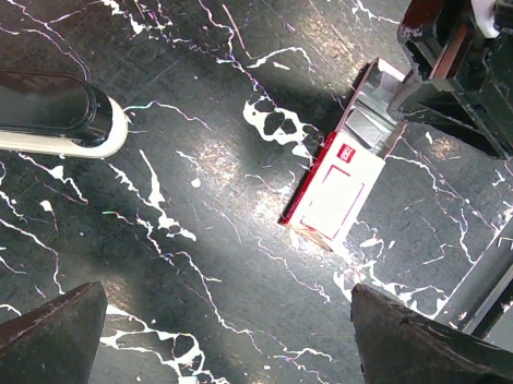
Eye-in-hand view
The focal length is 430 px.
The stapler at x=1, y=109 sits 19.2 centimetres from the camera.
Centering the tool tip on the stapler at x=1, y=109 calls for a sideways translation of 10.3 centimetres left.
